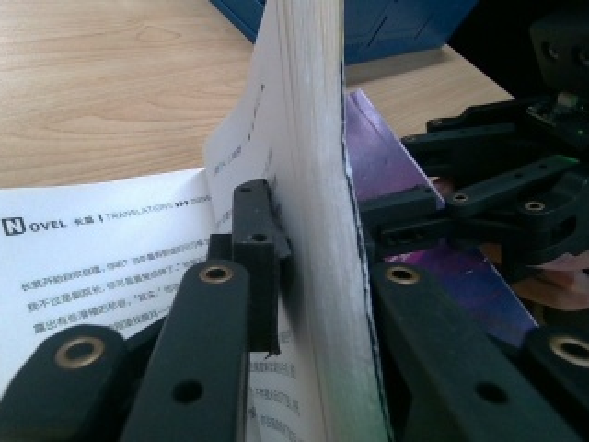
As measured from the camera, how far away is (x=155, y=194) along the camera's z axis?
0.163 meters

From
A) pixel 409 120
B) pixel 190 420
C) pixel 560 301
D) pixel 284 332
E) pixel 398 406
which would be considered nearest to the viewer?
pixel 190 420

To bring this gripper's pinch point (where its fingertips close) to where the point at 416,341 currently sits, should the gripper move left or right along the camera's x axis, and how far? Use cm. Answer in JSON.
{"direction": "right", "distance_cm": 2.3}

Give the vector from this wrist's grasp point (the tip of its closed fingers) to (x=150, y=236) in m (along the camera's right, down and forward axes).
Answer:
(-0.051, 0.011, 0.043)

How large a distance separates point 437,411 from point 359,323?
0.070 feet

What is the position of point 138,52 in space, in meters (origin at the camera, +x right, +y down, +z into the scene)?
(-0.087, -0.094, 0.216)

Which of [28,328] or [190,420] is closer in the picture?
[190,420]

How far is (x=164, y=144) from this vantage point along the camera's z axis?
18.3cm

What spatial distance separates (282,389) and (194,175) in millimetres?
111

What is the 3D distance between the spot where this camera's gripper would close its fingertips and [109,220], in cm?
7.7

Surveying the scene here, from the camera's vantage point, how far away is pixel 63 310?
122mm

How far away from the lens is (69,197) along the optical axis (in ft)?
0.474

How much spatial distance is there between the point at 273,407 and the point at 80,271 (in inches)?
3.14

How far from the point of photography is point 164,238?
15.3 centimetres

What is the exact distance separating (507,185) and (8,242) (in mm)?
169

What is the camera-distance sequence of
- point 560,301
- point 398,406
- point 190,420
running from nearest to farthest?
point 190,420, point 398,406, point 560,301

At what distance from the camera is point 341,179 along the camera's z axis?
7.6 cm

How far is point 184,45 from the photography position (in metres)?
0.239

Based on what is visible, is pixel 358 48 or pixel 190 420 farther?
pixel 358 48

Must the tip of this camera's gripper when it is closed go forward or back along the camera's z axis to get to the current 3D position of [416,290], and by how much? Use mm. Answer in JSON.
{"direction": "back", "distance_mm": 35}

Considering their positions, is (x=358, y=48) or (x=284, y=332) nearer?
(x=284, y=332)

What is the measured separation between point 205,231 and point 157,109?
2.94 inches

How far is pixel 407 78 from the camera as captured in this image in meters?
0.348

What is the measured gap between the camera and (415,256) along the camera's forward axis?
0.554 feet

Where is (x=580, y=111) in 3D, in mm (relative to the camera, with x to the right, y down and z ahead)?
(119, -46, 177)

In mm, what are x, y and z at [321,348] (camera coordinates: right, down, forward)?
(5, 24, 75)
